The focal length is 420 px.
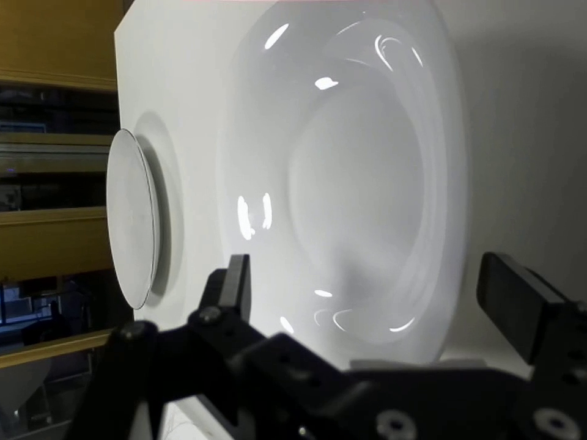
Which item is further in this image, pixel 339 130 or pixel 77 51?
pixel 77 51

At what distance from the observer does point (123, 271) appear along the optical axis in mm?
643

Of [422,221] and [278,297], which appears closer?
[422,221]

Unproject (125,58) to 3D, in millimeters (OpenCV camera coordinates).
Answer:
(-262, -251, 645)

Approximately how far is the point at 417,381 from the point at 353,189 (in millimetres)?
167

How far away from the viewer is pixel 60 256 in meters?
3.43

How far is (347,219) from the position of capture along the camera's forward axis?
253 mm

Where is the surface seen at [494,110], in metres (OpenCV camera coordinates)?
(0.085, -0.046, 0.179)

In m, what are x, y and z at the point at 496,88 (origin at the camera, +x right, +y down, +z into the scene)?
(0.085, -0.055, 0.178)

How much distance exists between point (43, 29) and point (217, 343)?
3.53 meters

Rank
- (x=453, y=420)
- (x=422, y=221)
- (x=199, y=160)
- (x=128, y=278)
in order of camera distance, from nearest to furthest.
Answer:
(x=453, y=420) < (x=422, y=221) < (x=199, y=160) < (x=128, y=278)

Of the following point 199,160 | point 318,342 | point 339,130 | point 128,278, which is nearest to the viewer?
point 339,130

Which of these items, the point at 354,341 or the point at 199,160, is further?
the point at 199,160

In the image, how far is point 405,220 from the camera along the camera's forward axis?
0.22 metres

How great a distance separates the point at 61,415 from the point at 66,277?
1.49m

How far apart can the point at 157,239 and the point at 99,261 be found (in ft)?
11.86

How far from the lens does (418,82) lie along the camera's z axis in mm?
195

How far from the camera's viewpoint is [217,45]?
38.5 centimetres

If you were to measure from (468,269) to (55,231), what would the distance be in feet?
11.45

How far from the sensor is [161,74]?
51.4 cm

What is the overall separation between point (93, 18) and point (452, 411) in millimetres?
3646

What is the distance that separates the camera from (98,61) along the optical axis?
10.213 ft

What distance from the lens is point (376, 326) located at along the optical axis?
9.17 inches
